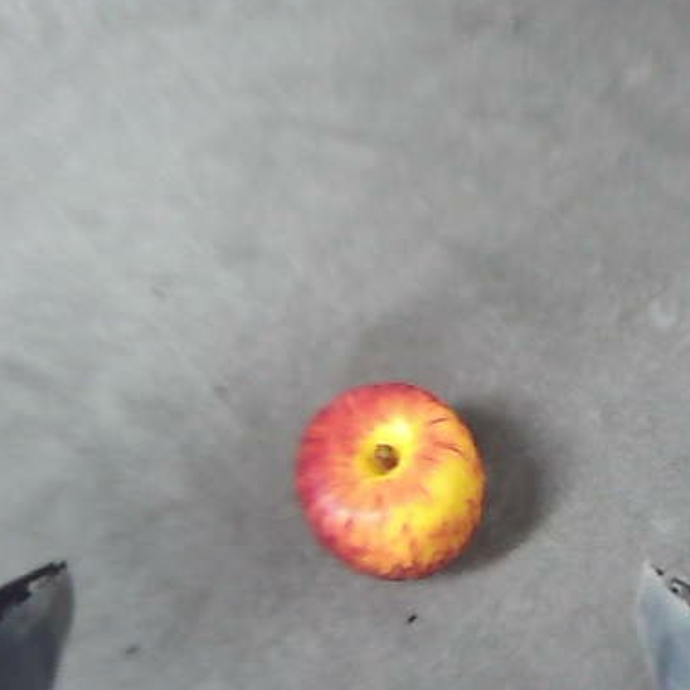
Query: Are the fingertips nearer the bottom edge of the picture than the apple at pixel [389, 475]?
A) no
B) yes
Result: B) yes
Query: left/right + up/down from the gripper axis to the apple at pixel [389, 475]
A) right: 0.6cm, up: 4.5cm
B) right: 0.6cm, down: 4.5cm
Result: B) right: 0.6cm, down: 4.5cm
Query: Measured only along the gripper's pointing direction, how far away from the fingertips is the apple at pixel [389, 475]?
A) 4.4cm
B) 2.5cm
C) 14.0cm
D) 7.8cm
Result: C) 14.0cm
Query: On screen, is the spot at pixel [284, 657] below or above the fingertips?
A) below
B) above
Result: A) below
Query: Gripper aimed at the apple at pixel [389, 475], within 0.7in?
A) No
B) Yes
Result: A) No
